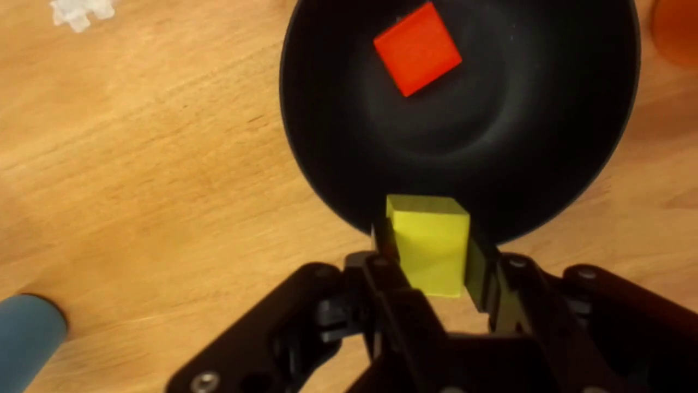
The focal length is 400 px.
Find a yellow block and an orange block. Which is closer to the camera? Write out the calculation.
Yellow block: pixel (429, 219), depth ≈ 14.9 cm
Orange block: pixel (415, 47), depth ≈ 22.1 cm
Comparison: 14.9 < 22.1
Closer to the camera: yellow block
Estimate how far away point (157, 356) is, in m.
0.351
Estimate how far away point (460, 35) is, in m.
0.241
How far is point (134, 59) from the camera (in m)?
0.259
